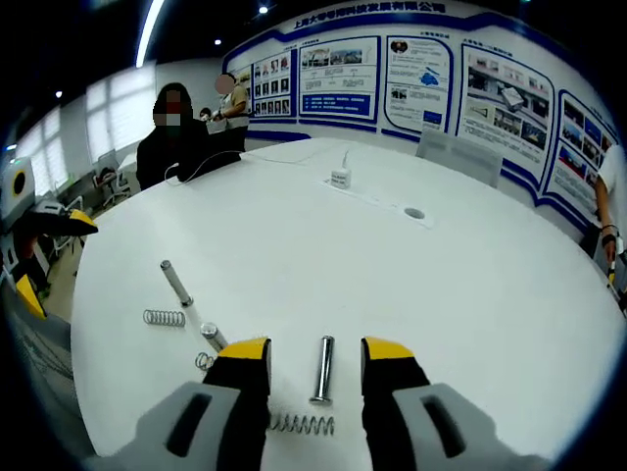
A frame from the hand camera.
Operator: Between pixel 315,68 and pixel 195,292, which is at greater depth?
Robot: pixel 315,68
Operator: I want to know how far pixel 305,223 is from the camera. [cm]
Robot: 32.1 cm
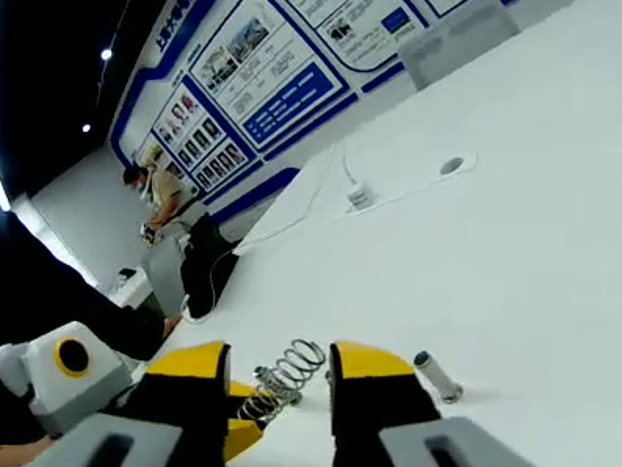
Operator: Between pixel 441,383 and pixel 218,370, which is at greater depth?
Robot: pixel 441,383
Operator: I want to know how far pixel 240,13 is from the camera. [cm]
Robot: 209.3 cm
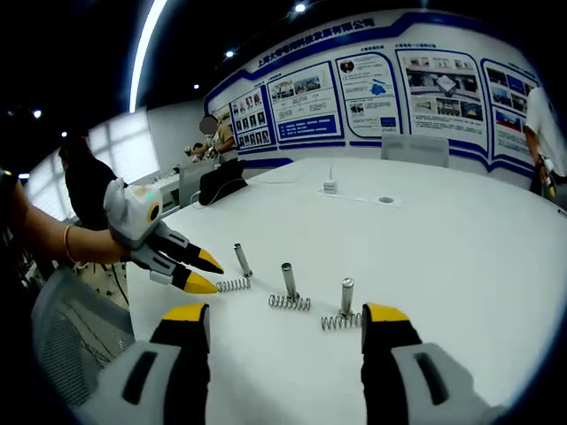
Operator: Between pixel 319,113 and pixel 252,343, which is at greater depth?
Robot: pixel 319,113
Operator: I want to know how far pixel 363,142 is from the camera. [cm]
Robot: 200.1 cm
